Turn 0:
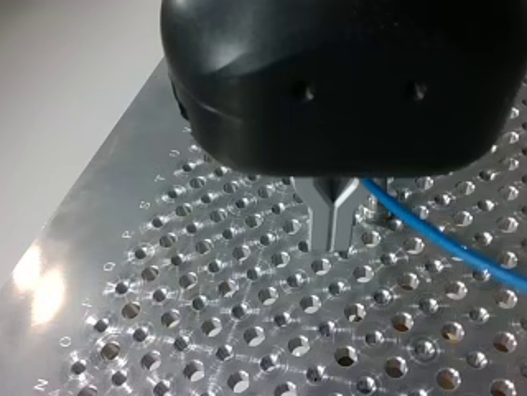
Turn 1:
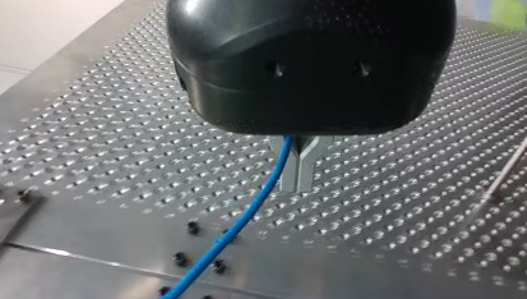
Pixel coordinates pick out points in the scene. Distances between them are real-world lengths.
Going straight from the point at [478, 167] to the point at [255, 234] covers 0.28 m.
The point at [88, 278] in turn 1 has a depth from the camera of 0.28 m.
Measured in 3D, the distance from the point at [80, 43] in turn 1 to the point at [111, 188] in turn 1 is 0.29 m.
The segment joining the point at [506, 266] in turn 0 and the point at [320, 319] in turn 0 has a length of 0.09 m.
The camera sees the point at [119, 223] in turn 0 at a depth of 0.27 m.
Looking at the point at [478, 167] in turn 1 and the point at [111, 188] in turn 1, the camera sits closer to the point at [111, 188] in turn 1.
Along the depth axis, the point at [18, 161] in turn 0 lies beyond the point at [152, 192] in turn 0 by 0.06 m.
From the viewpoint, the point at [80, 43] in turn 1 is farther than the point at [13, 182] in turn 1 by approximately 0.21 m.
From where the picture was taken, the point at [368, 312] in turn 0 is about 0.21 m away.
